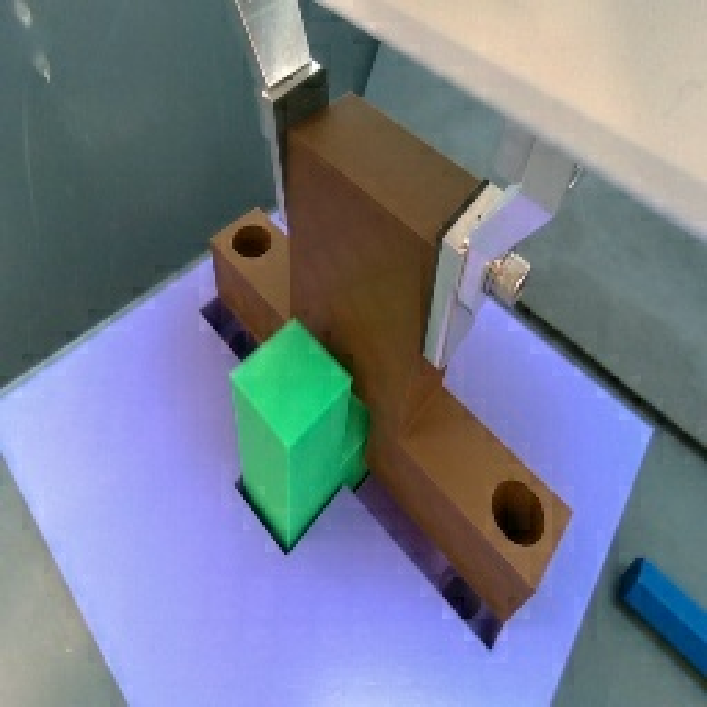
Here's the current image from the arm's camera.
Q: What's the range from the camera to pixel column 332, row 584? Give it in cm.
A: 16.7 cm
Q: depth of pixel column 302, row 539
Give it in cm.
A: 17.5 cm
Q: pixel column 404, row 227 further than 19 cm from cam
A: Nope
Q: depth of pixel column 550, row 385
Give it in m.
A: 0.230 m
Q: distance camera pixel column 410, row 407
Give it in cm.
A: 15.4 cm
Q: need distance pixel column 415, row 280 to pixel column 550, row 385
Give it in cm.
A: 14.5 cm
